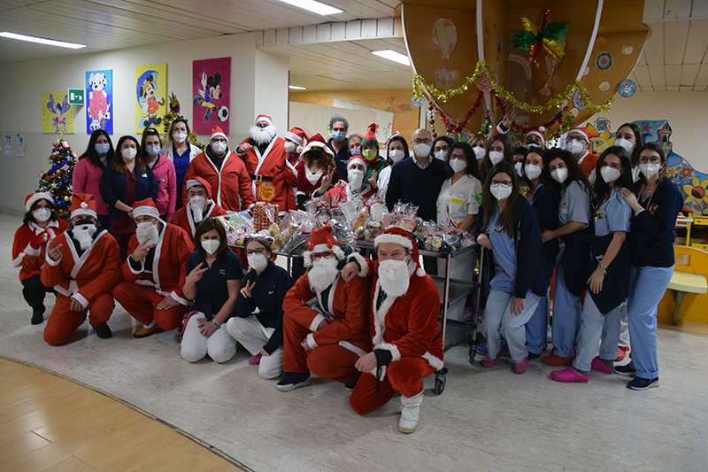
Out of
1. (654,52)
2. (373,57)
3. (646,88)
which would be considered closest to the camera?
(654,52)

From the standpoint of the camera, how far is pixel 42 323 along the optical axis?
425 centimetres

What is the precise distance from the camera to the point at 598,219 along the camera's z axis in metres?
3.33

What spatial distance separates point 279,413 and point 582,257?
92.3 inches

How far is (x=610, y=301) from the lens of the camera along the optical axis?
3285 millimetres

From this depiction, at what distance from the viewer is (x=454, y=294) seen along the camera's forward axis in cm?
349

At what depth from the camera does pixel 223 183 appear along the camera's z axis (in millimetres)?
4836

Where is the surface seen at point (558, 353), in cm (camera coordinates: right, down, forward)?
(155, 89, 368)

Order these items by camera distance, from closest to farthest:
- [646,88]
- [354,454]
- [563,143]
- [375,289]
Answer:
1. [354,454]
2. [375,289]
3. [563,143]
4. [646,88]

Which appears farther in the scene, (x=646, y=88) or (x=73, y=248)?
(x=646, y=88)

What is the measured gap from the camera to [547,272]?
11.4 ft

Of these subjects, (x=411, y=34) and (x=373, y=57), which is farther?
(x=373, y=57)

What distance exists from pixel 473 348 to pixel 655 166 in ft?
5.66

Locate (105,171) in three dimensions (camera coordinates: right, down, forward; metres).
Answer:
(-2.31, -0.60, 4.54)

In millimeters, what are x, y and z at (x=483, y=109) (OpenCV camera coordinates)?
(1384, -1351, 5203)

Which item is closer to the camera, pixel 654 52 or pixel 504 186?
pixel 504 186

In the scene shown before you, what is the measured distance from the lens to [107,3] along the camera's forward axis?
18.4 ft

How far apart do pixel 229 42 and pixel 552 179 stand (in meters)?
5.17

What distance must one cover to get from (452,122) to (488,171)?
1.71 m

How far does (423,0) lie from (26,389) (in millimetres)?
4691

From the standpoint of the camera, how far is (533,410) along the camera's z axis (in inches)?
117

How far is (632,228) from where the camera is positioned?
3.24 metres

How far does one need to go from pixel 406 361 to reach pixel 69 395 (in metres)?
2.08
